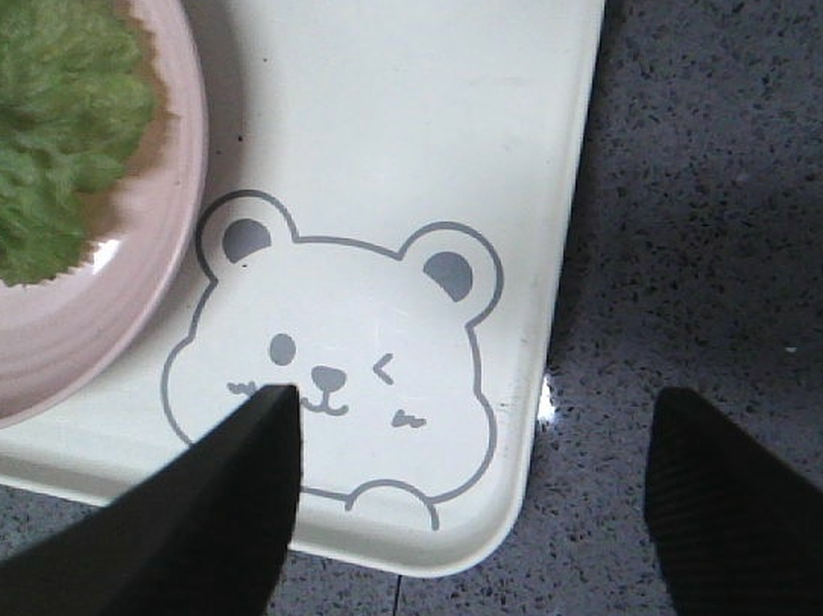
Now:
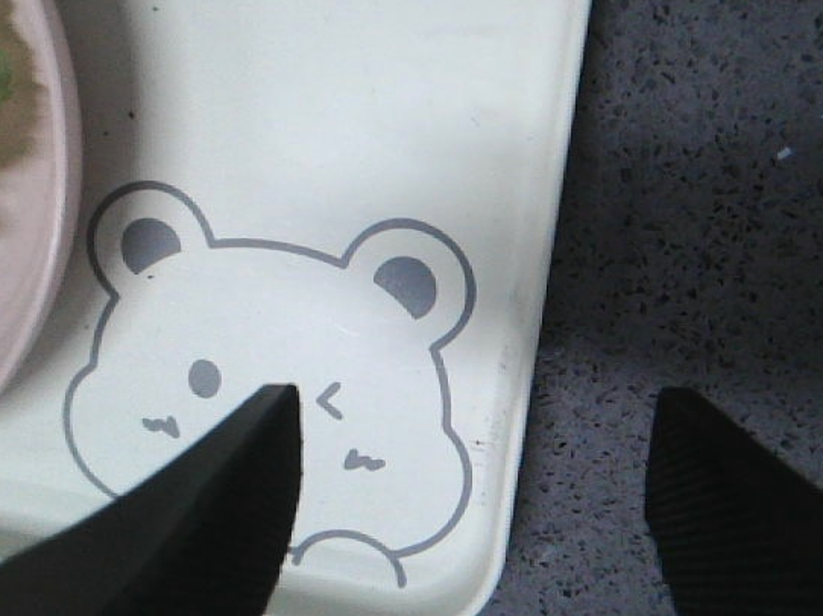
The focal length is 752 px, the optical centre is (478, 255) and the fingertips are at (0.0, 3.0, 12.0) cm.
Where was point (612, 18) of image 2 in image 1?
[611, 74]
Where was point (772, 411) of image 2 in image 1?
[738, 382]
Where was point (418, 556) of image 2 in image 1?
[449, 502]
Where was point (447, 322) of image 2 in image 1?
[480, 304]
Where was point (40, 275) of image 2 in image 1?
[162, 264]
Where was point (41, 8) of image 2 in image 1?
[182, 54]
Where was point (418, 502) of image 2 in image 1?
[451, 456]
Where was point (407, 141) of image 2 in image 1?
[453, 162]
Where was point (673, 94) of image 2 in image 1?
[657, 131]
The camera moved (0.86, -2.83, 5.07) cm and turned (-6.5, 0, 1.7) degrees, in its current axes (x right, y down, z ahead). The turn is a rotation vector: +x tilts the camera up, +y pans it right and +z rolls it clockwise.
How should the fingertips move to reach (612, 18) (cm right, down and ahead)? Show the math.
In image 1: (611, 74)
Lens distortion: small
Without the rotation = (611, 74) rotated by (6.5, 0, -1.7) degrees = (609, -23)
Parallax in y = -23 − 18 = -41 px
Pixels from centre = -23 − 255 = -278 px
Depth = (focal length × move down − pixels from centre × move ahead) ÷ parallax = (752 × (-2.83) − (-278) × 5.07) ÷ (-41) = (-2128.16 − (-1409.46)) ÷ (-41) = -718.7 ÷ (-41) = 17.5 cm
Right of the camera = (x − centre x) × depth ÷ focal length = (612 − 478) × 17.5 ÷ 752 = 3.1 cm
Down from the camera = (y − centre y) × depth ÷ focal length = (18 − 255) × 17.5 ÷ 752 = -5.5 cm
Offset = (right, down, depth) − fingertips = (3.1, -5.5, 17.5) − (0.0, 3.0, 12.0) = (3.1, -8.5, 5.5) cm
Between the fingers? no
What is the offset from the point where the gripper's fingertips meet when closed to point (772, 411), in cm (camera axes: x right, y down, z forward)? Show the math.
In image 1: (738, 382)
Lens distortion: small
Without the rotation = (738, 382) rotated by (6.5, 0, -1.7) degrees = (737, 288)
Parallax in y = 288 − 411 = -123 px
Pixels from centre = 288 − 255 = 33 px
Depth = (focal length × move down − pixels from centre × move ahead) ÷ parallax = (752 × (-2.83) − 33 × 5.07) ÷ (-123) = (-2128.16 − 167.31) ÷ (-123) = -2295.47 ÷ (-123) = 18.7 cm
Right of the camera = (x − centre x) × depth ÷ focal length = (772 − 478) × 18.7 ÷ 752 = 7.3 cm
Down from the camera = (y − centre y) × depth ÷ focal length = (411 − 255) × 18.7 ÷ 752 = 3.9 cm
Offset = (right, down, depth) − fingertips = (7.3, 3.9, 18.7) − (0.0, 3.0, 12.0) = (7.3, 0.9, 6.7) cm
Between the fingers? no
